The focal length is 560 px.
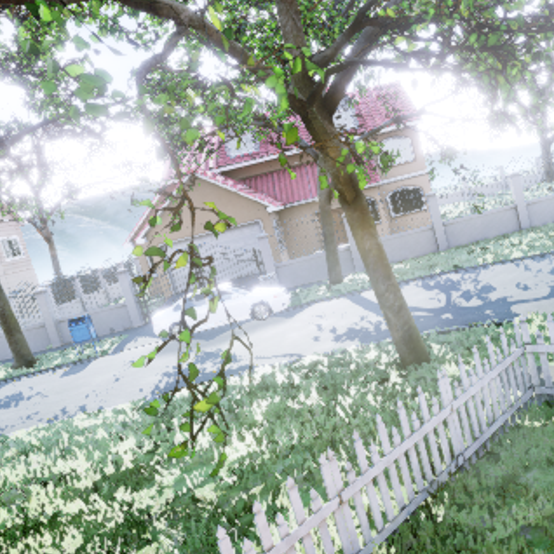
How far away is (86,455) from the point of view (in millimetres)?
9970

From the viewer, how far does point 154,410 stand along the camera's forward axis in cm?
449

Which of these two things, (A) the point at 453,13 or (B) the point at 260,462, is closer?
(A) the point at 453,13

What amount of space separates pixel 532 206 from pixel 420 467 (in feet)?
64.6

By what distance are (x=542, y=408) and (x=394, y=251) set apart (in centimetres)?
1696

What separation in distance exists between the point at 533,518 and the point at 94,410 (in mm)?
11255

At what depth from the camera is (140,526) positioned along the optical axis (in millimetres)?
6942

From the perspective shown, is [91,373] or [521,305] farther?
[91,373]

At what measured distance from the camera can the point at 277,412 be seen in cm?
917

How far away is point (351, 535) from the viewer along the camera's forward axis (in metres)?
4.74

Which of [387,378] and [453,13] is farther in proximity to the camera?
[387,378]

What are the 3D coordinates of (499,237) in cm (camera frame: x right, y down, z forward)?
(923, -162, 2176)

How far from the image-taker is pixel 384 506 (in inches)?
198

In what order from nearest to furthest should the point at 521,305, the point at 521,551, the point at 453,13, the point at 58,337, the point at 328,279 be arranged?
1. the point at 521,551
2. the point at 453,13
3. the point at 521,305
4. the point at 328,279
5. the point at 58,337

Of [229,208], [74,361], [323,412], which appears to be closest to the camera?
[323,412]

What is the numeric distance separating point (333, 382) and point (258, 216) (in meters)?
18.8

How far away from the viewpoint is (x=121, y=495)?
25.8 feet

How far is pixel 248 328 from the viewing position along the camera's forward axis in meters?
18.4

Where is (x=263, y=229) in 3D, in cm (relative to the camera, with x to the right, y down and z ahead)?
(-41, -236, 2813)

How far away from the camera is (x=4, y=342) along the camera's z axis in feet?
84.5

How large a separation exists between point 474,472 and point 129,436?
628cm

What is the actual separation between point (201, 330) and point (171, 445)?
964 cm

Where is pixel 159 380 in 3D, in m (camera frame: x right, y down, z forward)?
(-2.78, 2.60, 14.83)
